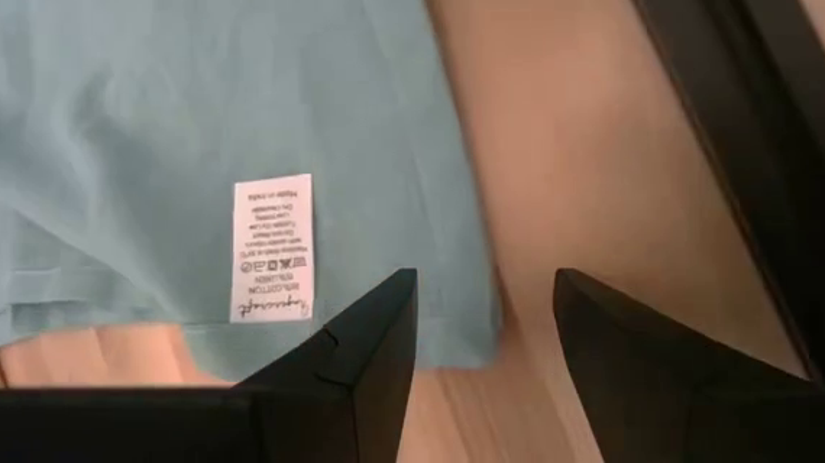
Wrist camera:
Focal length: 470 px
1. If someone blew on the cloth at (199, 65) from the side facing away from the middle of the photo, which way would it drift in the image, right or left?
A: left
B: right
B
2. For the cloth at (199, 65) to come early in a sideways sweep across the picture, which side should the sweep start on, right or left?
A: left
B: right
A
